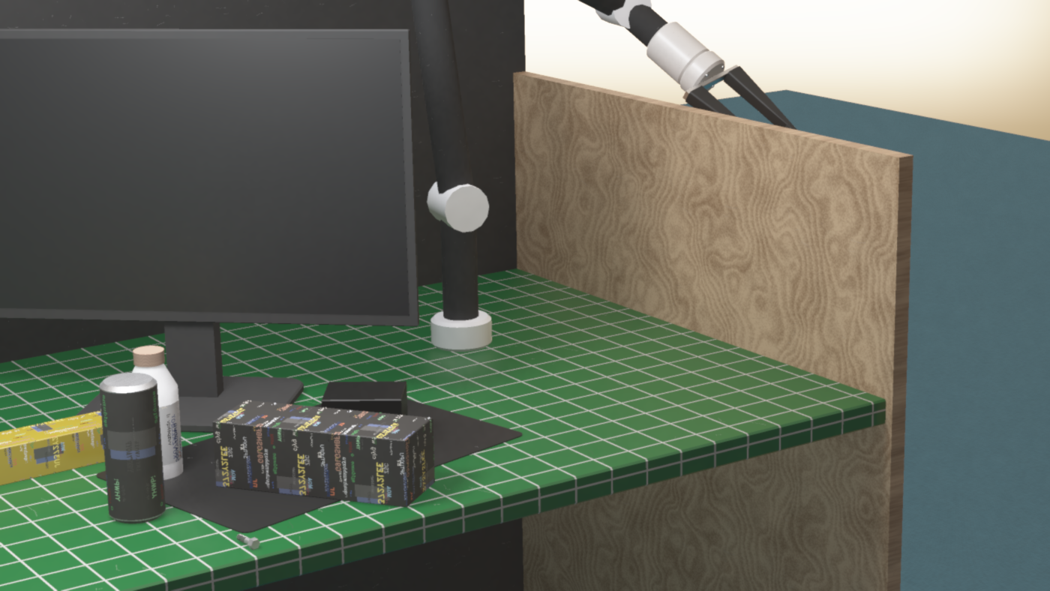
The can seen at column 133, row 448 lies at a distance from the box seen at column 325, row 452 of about 0.2 meters.
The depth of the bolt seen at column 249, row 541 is 1.9 meters.
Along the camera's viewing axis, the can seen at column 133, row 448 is 1.9 meters out.
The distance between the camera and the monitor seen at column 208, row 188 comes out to 2.2 meters.
